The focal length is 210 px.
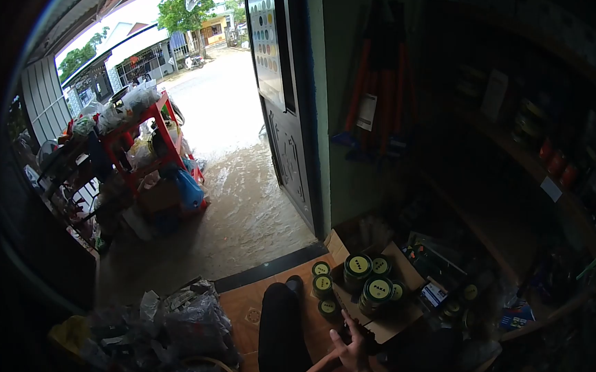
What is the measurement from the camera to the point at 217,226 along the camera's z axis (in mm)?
1495

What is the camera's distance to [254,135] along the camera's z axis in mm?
2406

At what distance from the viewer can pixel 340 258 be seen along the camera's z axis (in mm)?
1002

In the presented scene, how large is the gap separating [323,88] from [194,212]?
54.14 inches

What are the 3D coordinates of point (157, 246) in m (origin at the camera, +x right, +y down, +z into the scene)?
(-1.174, 0.477, 1.416)

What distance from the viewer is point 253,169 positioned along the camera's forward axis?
1938 millimetres

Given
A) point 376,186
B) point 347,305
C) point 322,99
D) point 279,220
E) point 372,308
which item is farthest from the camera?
point 279,220

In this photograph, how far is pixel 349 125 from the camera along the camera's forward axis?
627mm

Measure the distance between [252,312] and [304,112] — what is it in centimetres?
103.7

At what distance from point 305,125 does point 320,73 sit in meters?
0.238

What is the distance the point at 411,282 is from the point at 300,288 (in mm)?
590

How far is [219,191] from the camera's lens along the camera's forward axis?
1752 mm

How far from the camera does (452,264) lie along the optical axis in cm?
67.9

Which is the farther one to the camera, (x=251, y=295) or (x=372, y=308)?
(x=251, y=295)

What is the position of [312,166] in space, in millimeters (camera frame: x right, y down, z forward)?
(63, -83, 903)

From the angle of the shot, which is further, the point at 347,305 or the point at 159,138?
the point at 159,138

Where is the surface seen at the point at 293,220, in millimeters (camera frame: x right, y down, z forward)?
(-34, 237, 1471)

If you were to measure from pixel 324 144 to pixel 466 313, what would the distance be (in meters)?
0.950

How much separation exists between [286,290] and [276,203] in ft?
3.330

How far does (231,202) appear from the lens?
1640 millimetres

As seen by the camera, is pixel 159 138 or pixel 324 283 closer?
pixel 324 283

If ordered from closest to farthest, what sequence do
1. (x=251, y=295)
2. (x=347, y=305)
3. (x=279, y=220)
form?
(x=347, y=305) → (x=251, y=295) → (x=279, y=220)

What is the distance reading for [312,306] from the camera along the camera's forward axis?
0.990 metres
